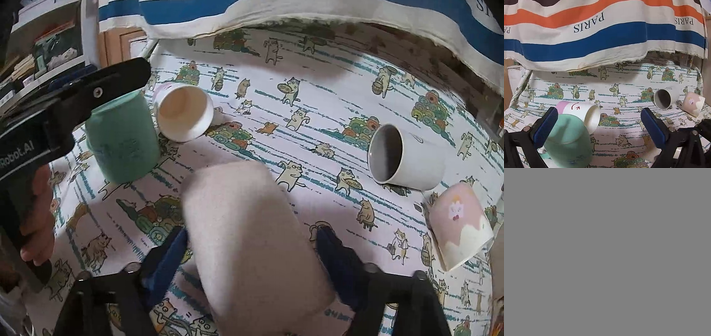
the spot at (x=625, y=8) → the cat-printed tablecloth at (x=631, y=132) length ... 34.2 cm
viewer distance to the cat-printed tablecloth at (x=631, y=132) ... 23.4 cm
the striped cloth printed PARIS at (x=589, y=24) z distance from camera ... 27.7 cm
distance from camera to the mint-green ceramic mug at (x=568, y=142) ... 10.7 cm
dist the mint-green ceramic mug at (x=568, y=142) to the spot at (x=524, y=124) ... 22.3 cm
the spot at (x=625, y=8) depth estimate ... 21.7 cm
